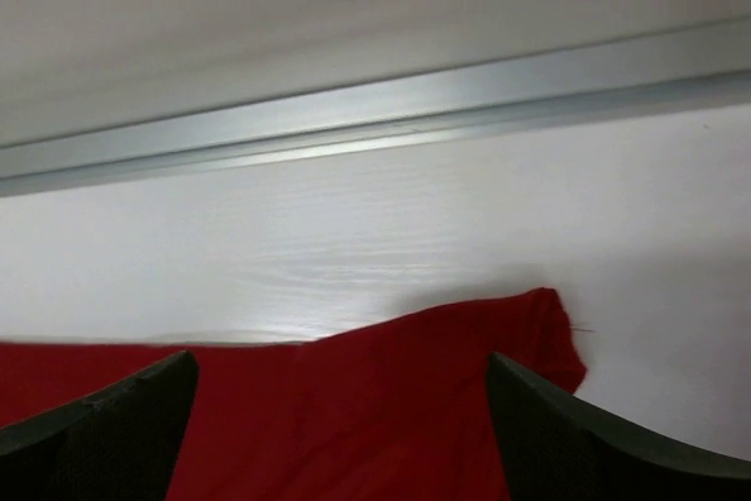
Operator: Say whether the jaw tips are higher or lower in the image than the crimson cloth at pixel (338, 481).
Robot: higher
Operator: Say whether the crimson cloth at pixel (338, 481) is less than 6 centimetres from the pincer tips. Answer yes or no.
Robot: no
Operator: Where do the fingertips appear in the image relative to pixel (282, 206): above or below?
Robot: below
